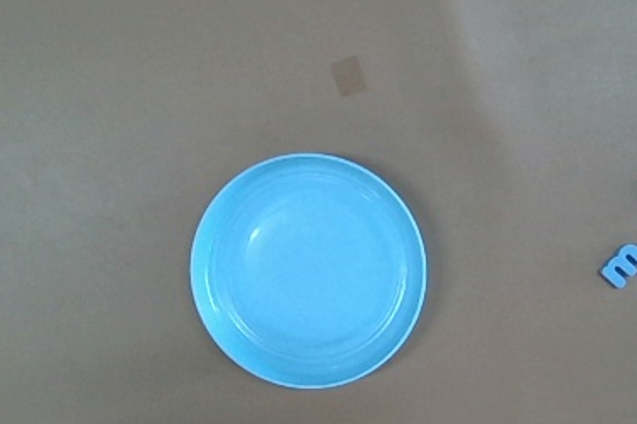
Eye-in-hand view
- Before I do anything, I need to know how wide the blue plate at (308, 254) is. [cm]
- ~19.7 cm
- At what distance from the camera does the blue plate at (308, 254) appear? [cm]
- ~56.4 cm
